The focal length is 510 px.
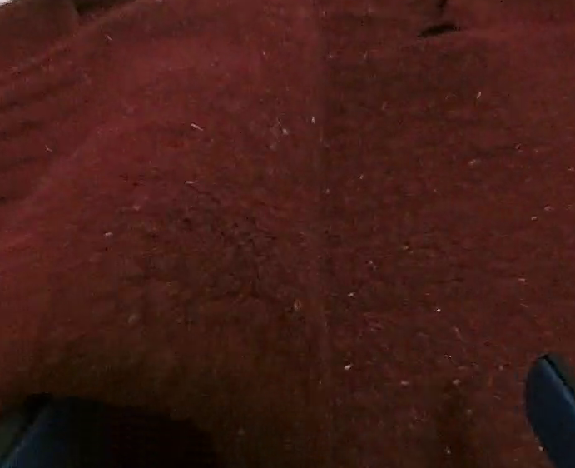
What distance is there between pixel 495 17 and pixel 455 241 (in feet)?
0.325

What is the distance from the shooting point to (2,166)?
0.157 meters

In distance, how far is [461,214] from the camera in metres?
0.146

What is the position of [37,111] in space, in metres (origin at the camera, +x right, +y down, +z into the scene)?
(-0.088, -0.042, 0.160)

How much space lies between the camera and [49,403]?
9.4 cm

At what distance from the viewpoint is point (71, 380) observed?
95 millimetres

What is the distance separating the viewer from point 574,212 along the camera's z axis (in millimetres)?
146

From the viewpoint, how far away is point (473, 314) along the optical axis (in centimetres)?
13.5

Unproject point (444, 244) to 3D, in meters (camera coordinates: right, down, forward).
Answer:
(0.045, 0.003, 0.143)

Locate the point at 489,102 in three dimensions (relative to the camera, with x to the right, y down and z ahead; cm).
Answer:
(6.7, -4.3, 15.8)

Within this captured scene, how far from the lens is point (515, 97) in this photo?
159 mm

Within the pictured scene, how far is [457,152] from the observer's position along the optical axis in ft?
0.501

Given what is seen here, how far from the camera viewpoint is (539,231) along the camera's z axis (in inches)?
5.67

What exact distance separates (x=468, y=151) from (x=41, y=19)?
0.172m

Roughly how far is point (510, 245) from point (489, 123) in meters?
0.042
